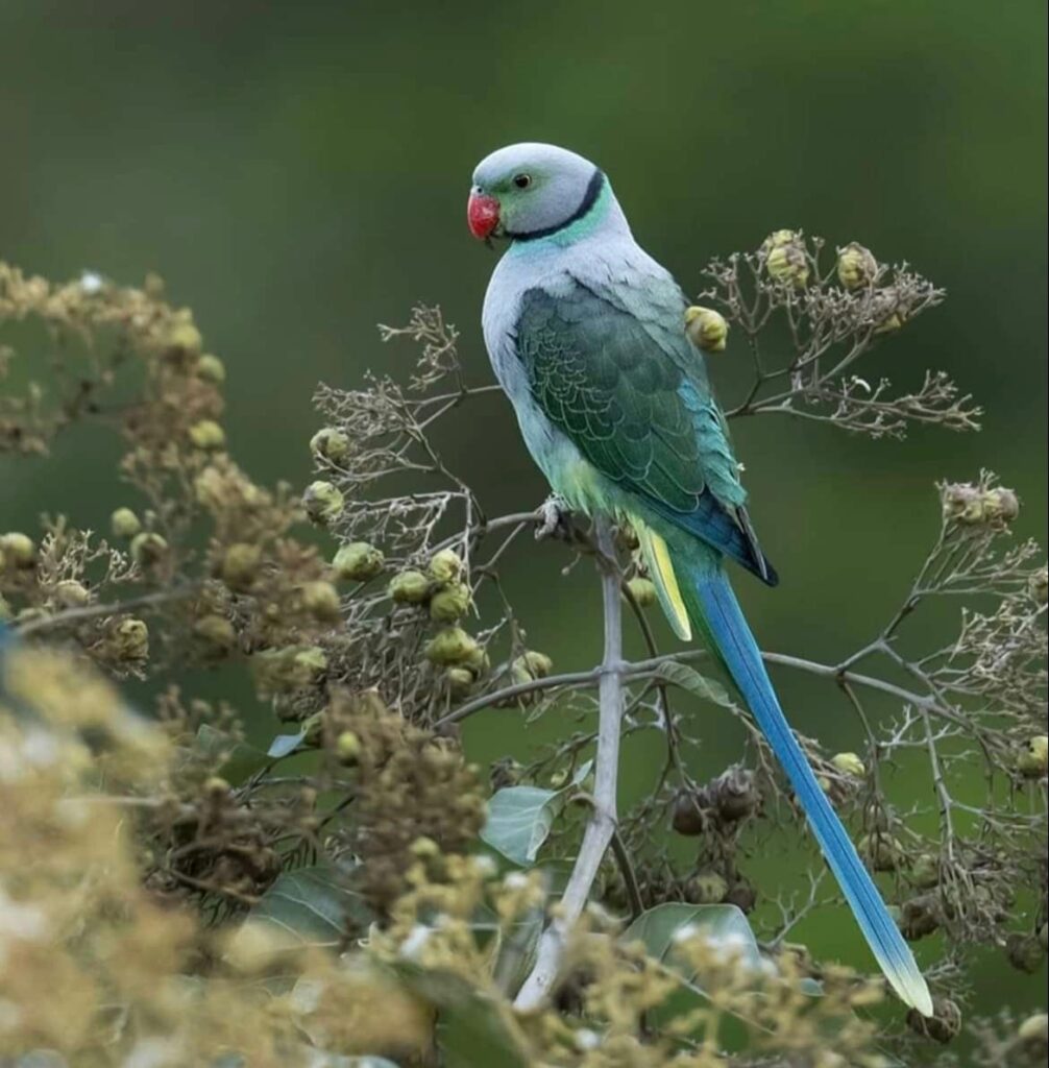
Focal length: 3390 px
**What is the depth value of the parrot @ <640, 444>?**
It's 1.3 metres away.

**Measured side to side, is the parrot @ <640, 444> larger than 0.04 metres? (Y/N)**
Y

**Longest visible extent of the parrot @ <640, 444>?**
I'd put the parrot @ <640, 444> at 0.4 metres.

